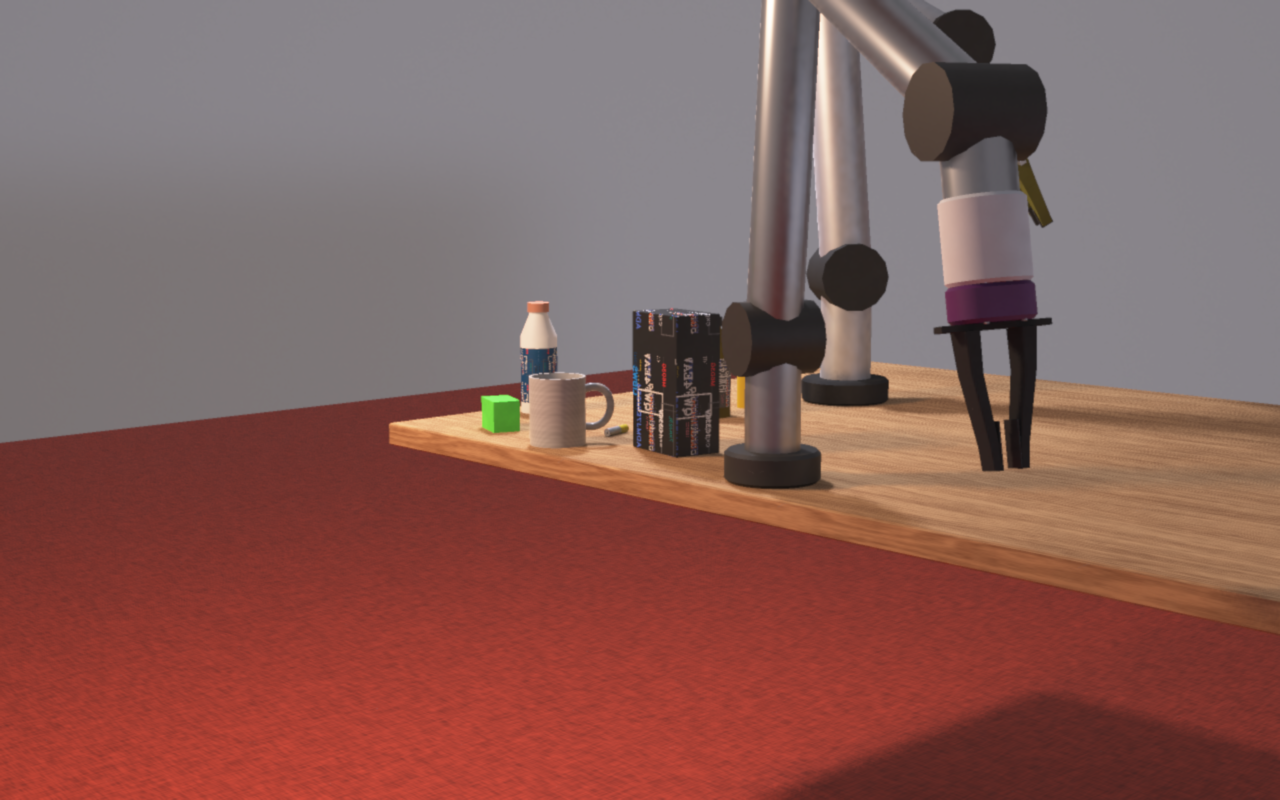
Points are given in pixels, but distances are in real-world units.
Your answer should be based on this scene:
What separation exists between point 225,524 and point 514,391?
294.1cm

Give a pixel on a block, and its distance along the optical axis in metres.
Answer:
(501,414), 2.081 metres

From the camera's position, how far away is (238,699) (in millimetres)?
3140

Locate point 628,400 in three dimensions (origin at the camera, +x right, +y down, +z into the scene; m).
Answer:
(-0.017, 0.001, 2.374)

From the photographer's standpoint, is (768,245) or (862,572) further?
(862,572)

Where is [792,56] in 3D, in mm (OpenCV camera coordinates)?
(156, -351, 1631)

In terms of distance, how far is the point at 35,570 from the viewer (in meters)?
4.172

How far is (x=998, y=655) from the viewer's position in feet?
11.171

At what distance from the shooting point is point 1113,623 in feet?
11.948

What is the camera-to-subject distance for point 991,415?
1.306m

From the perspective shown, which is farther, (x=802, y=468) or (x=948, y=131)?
(x=802, y=468)

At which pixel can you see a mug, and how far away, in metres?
(562, 409), 1.958 metres

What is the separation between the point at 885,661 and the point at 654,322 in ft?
5.477

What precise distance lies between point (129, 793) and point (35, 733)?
1.294 ft

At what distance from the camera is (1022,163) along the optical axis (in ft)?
7.470

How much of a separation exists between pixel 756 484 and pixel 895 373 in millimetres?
1028

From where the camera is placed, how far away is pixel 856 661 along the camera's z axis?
336.7cm

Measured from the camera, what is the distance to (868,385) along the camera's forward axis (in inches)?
90.56

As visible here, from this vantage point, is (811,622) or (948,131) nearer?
(948,131)
